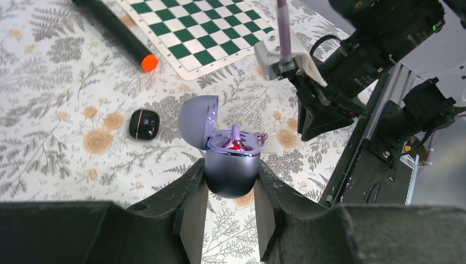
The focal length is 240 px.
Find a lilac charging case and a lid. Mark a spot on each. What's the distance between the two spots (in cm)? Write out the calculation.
Lilac charging case: at (232, 165), depth: about 10.8 cm
Lid: at (199, 107), depth: about 11.0 cm
Gap across the image: about 3.1 cm
Depth gap = 11.0 - 10.8 = 0.2 cm
Distance = sqrt(gap across the image^2 + depth gap^2) = sqrt(3.1^2 + 0.2^2) = 3.1 cm
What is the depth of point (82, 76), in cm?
40.4
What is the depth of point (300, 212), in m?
0.069
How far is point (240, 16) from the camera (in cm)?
61.7
